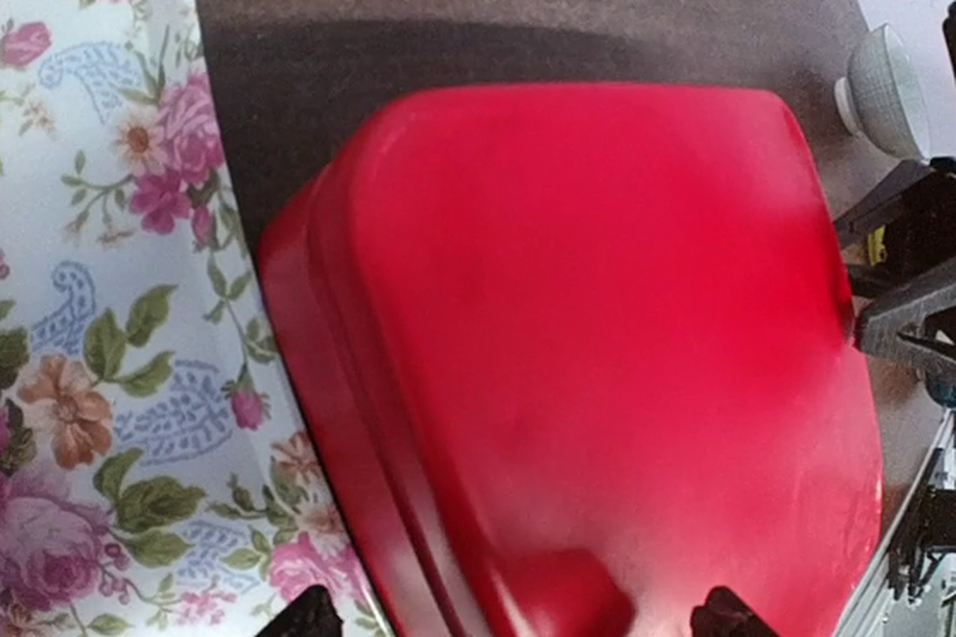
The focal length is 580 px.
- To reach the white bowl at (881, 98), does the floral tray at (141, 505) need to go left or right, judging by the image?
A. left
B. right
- B
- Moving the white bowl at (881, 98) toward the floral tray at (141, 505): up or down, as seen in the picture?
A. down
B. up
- A
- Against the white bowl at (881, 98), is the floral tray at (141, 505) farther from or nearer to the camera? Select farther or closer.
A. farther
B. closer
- B
